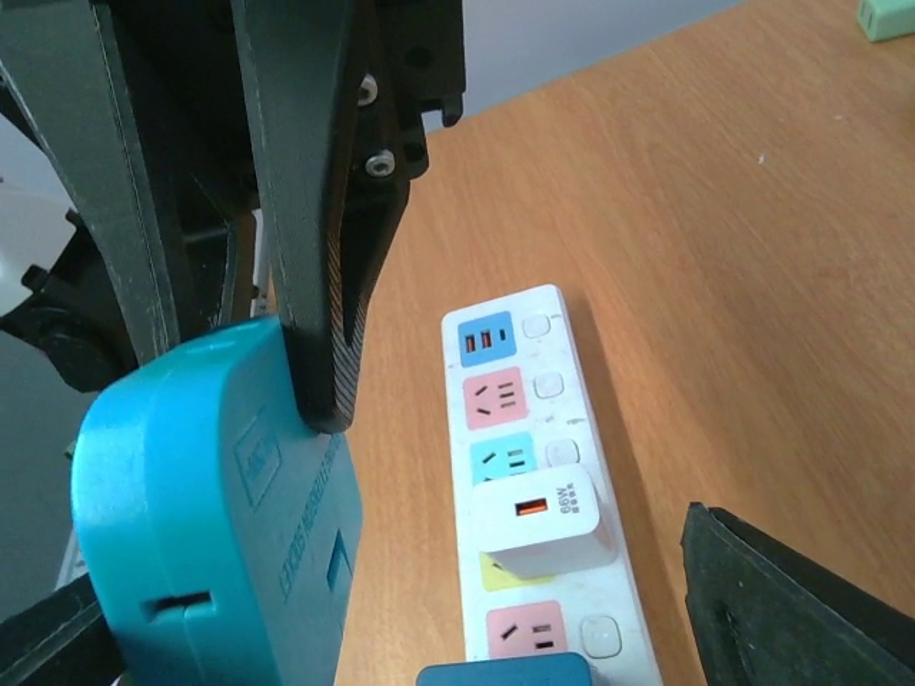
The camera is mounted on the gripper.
Input: If the white plug at (535, 520) had to go to where the socket at (522, 629) is, what would the move be in the camera's left/right, up/down and forward/back directions?
A. 0.001 m to the left, then 0.056 m up, then 0.027 m forward B. 0.001 m to the left, then 0.056 m down, then 0.027 m forward
Output: B
Input: Is the white plug too wide to grasp if the fingers open to 0.1 m?
A. No B. Yes
Output: A
